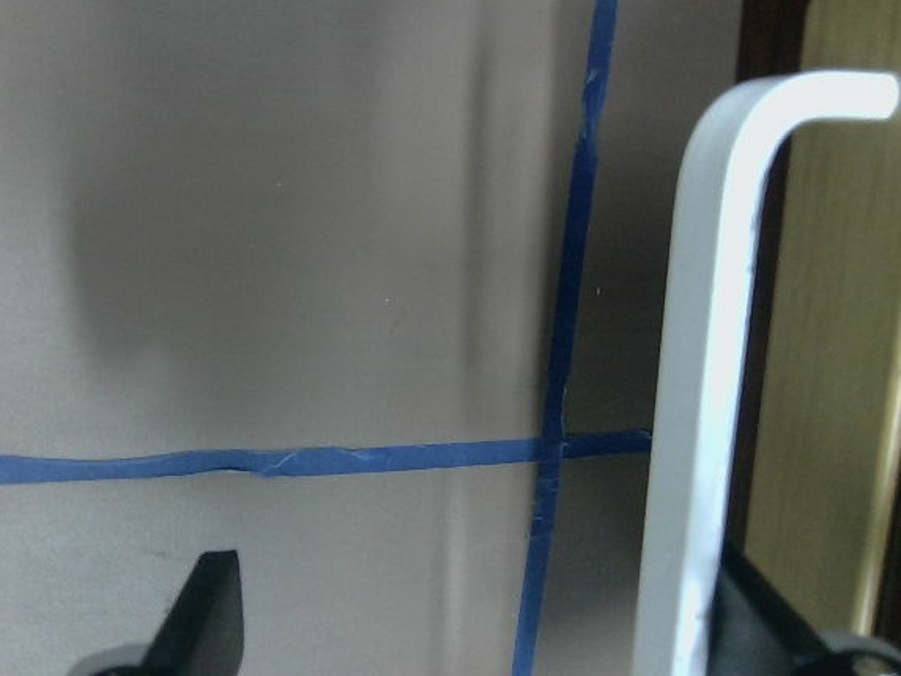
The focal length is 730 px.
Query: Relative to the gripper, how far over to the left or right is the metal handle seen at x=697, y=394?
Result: 49 millimetres to the right.
